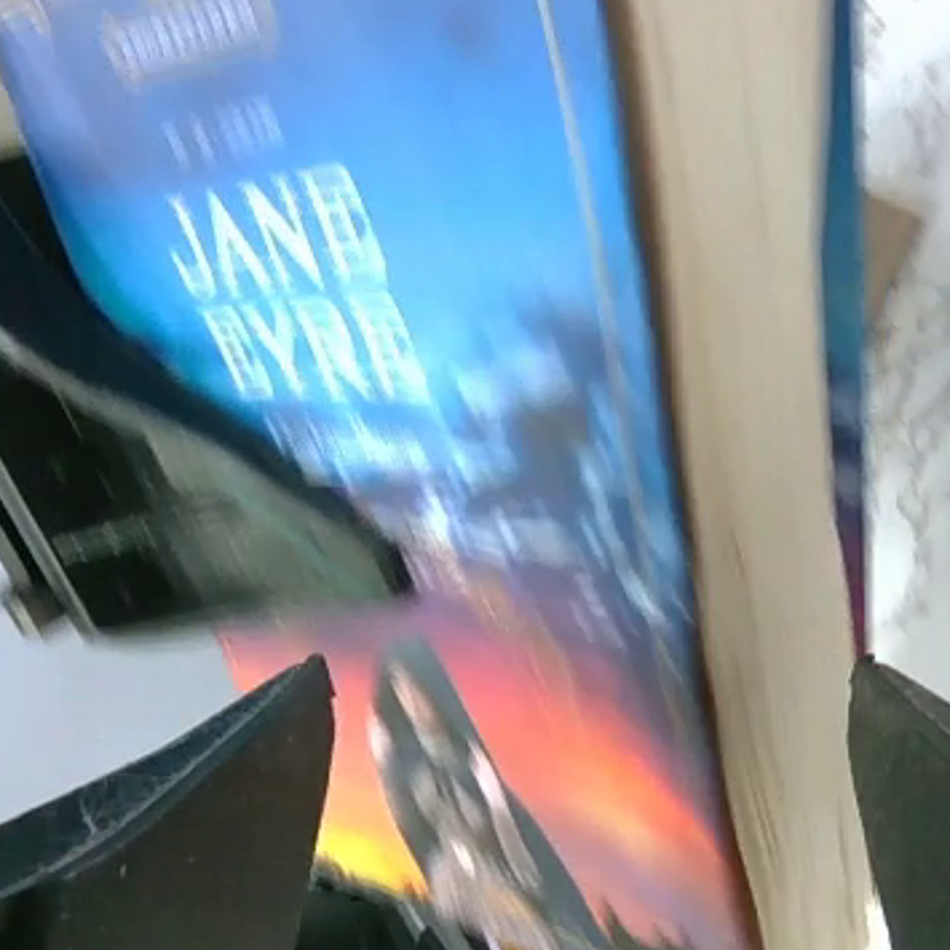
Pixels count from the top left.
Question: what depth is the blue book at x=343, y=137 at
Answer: 13.8 centimetres

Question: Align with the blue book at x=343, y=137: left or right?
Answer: left

